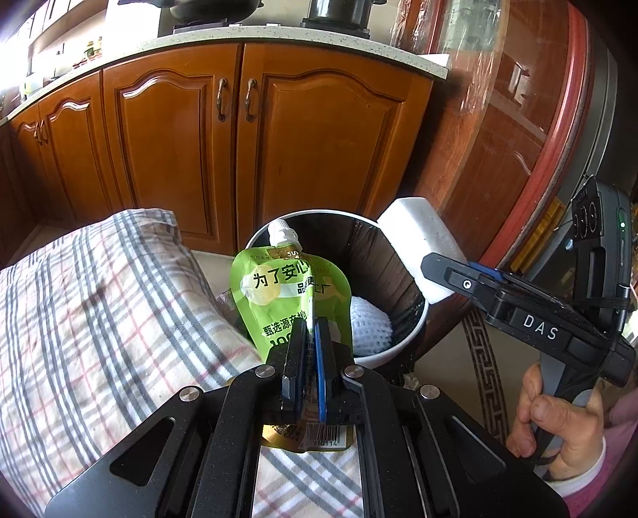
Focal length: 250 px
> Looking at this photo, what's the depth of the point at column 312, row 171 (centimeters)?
61.9 centimeters
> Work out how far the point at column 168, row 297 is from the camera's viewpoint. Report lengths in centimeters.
20.4 centimeters
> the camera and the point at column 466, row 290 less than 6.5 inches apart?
Yep
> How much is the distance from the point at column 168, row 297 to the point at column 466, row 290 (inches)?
9.4 inches
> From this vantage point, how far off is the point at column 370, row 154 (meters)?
0.573 meters
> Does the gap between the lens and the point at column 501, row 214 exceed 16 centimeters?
Yep
